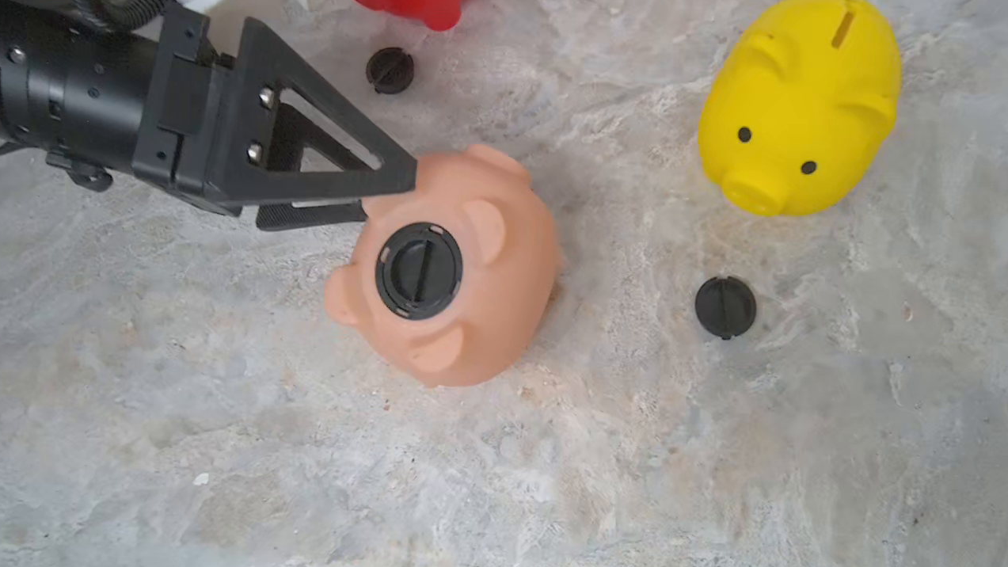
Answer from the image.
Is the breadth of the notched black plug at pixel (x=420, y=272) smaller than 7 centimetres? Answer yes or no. yes
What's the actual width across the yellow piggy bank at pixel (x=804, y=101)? 9.0 centimetres
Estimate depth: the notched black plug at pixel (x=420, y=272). 25.4 centimetres
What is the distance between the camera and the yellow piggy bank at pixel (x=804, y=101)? 26.7 centimetres
